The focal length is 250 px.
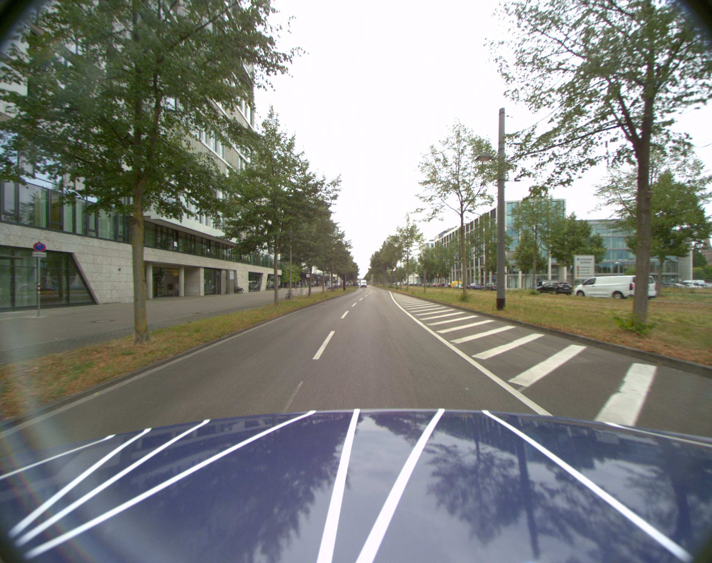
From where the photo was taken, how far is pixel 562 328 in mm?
7302

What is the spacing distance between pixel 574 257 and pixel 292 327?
35690 millimetres

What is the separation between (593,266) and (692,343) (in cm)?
3226

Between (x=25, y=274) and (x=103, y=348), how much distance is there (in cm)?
1508

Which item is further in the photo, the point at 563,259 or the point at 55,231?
the point at 563,259

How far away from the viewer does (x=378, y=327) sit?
357 inches

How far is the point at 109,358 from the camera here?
5490 millimetres

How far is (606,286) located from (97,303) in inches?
1505

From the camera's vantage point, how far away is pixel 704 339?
614 cm

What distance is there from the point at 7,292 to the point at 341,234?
92.8ft

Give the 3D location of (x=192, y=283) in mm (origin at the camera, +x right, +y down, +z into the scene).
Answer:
(-19096, -143, 29044)

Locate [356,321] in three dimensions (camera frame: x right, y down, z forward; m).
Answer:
(-0.03, 1.59, 10.69)

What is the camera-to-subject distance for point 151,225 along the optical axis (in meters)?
23.2

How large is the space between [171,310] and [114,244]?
8212mm

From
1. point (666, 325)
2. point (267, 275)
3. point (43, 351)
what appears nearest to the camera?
point (43, 351)

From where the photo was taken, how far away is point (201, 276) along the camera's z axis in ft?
95.7

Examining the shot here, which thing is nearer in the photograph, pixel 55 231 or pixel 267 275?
pixel 55 231

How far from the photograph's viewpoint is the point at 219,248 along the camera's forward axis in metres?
33.0

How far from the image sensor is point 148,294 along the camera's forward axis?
74.3 ft

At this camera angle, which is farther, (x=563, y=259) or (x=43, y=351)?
(x=563, y=259)

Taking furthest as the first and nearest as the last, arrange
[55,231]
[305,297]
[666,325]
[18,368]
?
1. [305,297]
2. [55,231]
3. [666,325]
4. [18,368]

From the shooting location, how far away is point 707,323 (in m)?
8.28

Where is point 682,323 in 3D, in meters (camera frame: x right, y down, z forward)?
(10.64, 1.29, 8.18)
